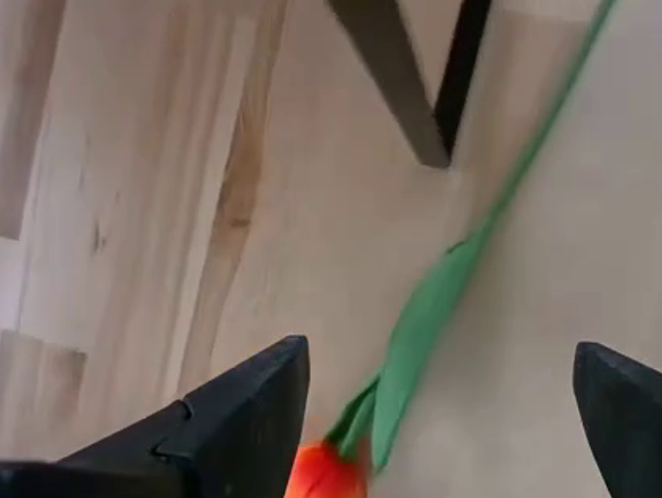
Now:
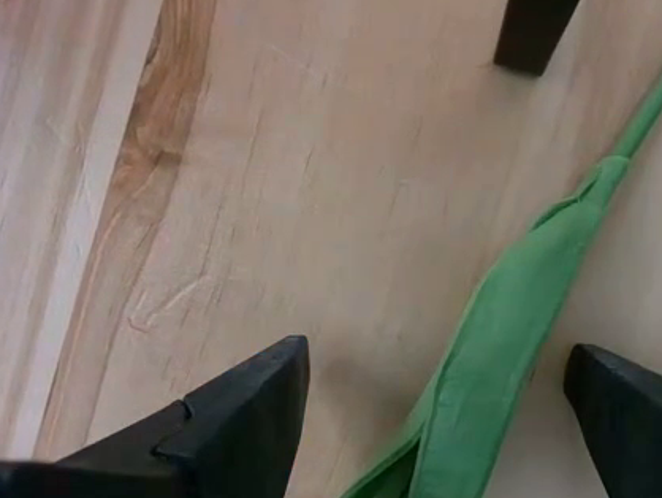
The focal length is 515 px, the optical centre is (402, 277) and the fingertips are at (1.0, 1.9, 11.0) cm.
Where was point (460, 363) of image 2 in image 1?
[393, 355]
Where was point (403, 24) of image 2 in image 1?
[368, 141]
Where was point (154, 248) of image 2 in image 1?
[236, 274]
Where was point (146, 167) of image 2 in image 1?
[229, 228]
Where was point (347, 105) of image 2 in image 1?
[340, 189]
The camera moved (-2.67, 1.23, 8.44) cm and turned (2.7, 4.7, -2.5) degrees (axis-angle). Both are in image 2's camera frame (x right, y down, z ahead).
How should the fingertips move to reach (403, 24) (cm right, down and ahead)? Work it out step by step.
Same point in image 1: (368, 141)
Lens distortion: small
Corrected for the turn = (368, 141) rotated by (-2.7, -4.7, 2.5) degrees = (331, 163)
Disparity in y = 163 − 24 = 139 px
Pixels from centre = 163 − 277 = -114 px
Depth = (focal length × move down − pixels from centre × move ahead) ÷ disparity = (515 × 1.23 − (-114) × 8.44) ÷ 139 = (633.45 − (-962.16)) ÷ 139 = 1595.61 ÷ 139 = 11.5 cm
Right of the camera = (x − centre x) × depth ÷ focal length = (403 − 402) × 11.5 ÷ 515 = 0.0 cm
Down from the camera = (y − centre y) × depth ÷ focal length = (24 − 277) × 11.5 ÷ 515 = -5.6 cm
Offset = (right, down, depth) − fingertips = (0.0, -5.6, 11.5) − (1.0, 1.9, 11.0) = (-1.0, -7.5, 0.5) cm
Between the fingers? no
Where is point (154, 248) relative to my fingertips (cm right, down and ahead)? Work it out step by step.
Same point in image 1: (236, 274)
Lens distortion: small
Corrected for the turn = (236, 274) rotated by (-2.7, -4.7, 2.5) degrees = (188, 290)
Disparity in y = 290 − 248 = 42 px
Pixels from centre = 290 − 277 = 13 px
Depth = (focal length × move down − pixels from centre × move ahead) ÷ disparity = (515 × 1.23 − 13 × 8.44) ÷ 42 = (633.45 − 109.72) ÷ 42 = 523.73 ÷ 42 = 12.5 cm
Right of the camera = (x − centre x) × depth ÷ focal length = (154 − 402) × 12.5 ÷ 515 = -6.0 cm
Down from the camera = (y − centre y) × depth ÷ focal length = (248 − 277) × 12.5 ÷ 515 = -0.7 cm
Offset = (right, down, depth) − fingertips = (-6.0, -0.7, 12.5) − (1.0, 1.9, 11.0) = (-7.0, -2.6, 1.5) cm
Between the fingers? no
